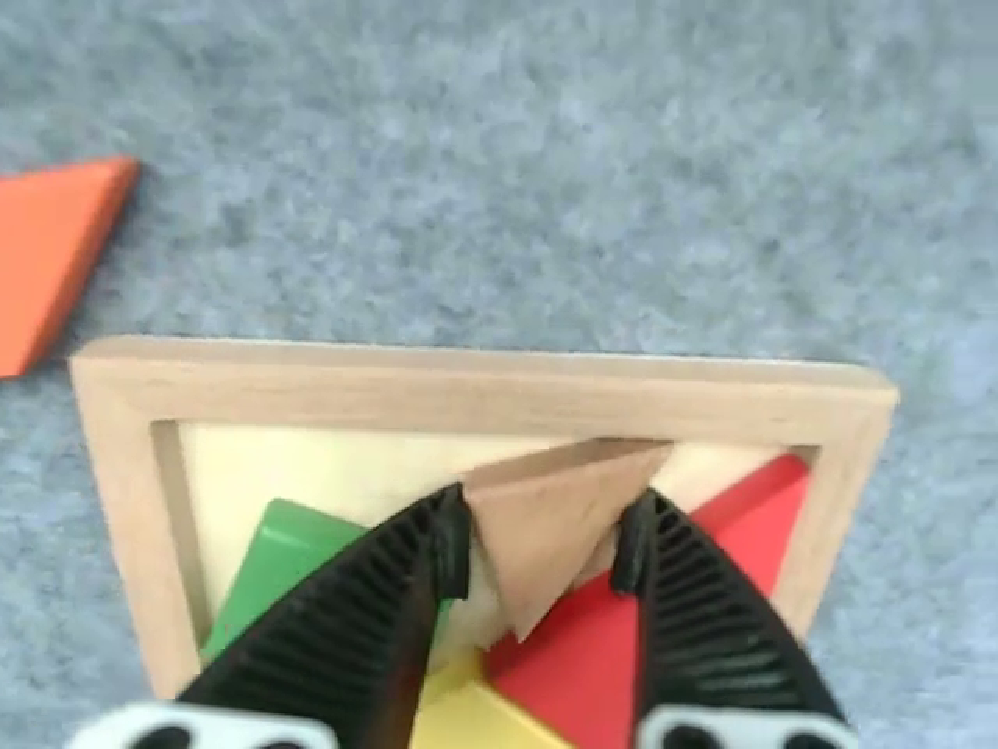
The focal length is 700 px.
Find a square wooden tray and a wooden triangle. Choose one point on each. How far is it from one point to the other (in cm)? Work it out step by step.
Square wooden tray: pixel (161, 398), depth ≈ 10.4 cm
Wooden triangle: pixel (546, 506), depth ≈ 10.9 cm
Offset across the image ≈ 5.9 cm
Depth offset = 10.9 - 10.4 = 0.5 cm
Distance = √(offset across the image² + depth offset²) = √(5.9² + 0.5²) = 5.9 cm
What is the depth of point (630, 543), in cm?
10.7
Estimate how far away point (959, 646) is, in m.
0.14
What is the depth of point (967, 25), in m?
0.09
